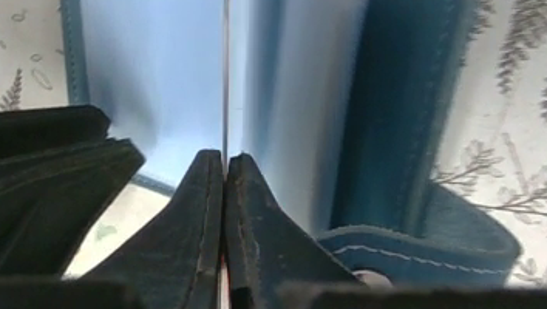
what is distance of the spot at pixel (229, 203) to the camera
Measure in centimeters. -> Approximately 11.1 centimeters.
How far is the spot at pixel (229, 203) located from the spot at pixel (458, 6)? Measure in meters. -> I get 0.090 meters.
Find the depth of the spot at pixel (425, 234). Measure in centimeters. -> The spot at pixel (425, 234) sits about 18.9 centimeters away.
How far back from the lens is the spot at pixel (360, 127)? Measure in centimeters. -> The depth is 18.6 centimeters.
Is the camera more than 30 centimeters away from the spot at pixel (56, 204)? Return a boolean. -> False
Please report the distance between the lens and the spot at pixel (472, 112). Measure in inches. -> The camera is 7.1 inches from the spot at pixel (472, 112).
